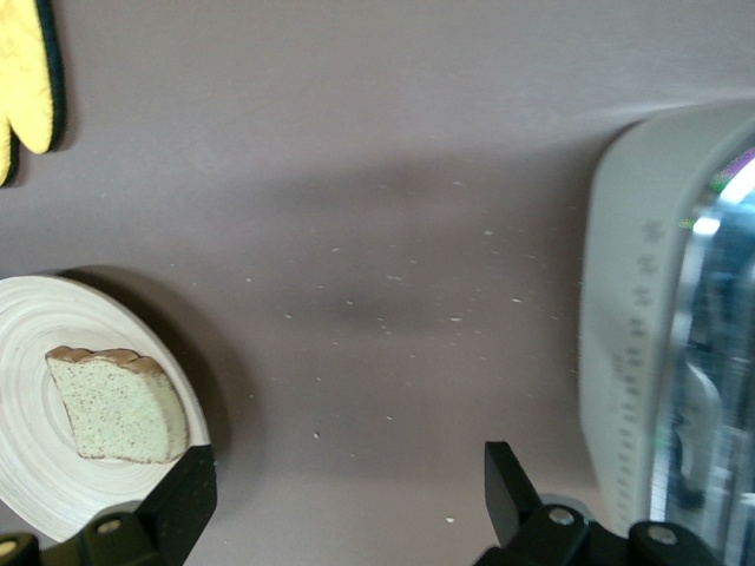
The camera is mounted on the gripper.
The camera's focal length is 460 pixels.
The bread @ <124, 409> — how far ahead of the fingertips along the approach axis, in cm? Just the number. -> 23.4
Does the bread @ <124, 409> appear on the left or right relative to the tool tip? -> left
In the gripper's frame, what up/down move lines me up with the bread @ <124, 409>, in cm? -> down by 7.9
